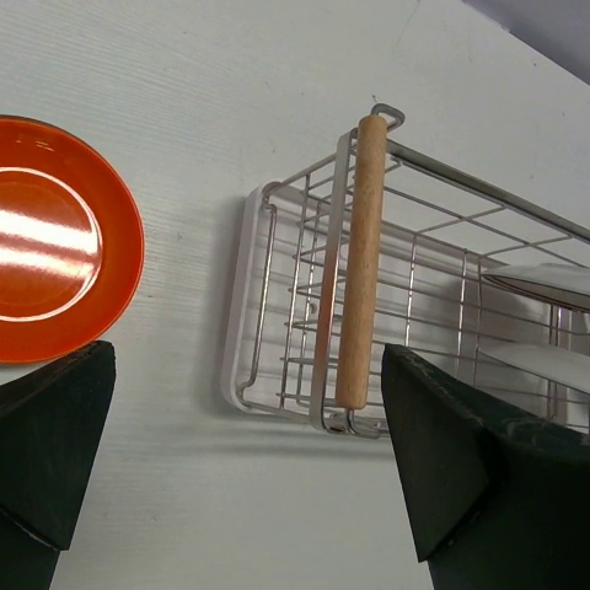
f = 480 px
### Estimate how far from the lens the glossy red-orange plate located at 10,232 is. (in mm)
It's roughly 311 mm from the lens.

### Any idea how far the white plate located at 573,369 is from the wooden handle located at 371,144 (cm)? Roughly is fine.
Roughly 26 cm.

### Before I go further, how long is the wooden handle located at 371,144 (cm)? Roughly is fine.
Looks like 14 cm.

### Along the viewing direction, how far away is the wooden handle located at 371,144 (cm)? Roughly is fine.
I'd say 24 cm.

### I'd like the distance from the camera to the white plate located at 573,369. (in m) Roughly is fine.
It's 0.37 m away.

